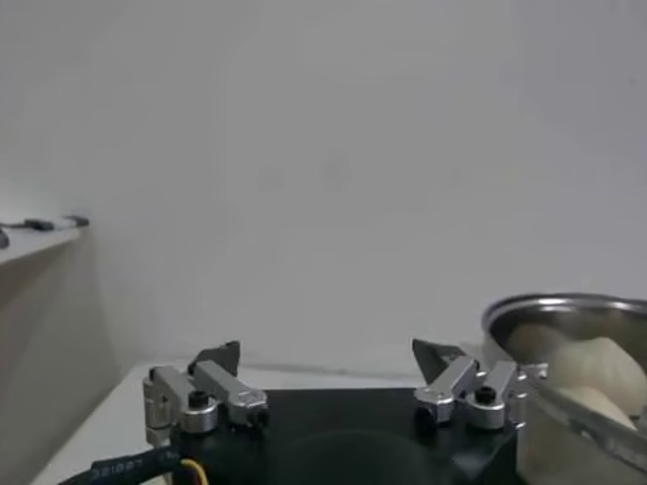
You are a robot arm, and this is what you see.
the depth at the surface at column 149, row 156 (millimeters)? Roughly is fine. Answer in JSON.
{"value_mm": 617}
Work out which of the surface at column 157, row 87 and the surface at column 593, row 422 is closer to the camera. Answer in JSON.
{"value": "surface at column 593, row 422"}
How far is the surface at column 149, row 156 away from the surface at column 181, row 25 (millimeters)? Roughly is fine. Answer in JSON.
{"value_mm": 183}
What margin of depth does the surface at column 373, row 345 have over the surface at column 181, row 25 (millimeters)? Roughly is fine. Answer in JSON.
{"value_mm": 98}
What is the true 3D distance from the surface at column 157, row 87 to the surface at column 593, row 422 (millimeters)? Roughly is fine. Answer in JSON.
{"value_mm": 610}
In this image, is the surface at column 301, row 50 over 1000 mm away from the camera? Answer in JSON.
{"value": false}
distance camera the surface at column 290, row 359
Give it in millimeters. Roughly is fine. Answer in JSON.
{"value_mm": 683}
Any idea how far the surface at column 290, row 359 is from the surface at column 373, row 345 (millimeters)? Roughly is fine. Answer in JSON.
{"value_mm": 132}
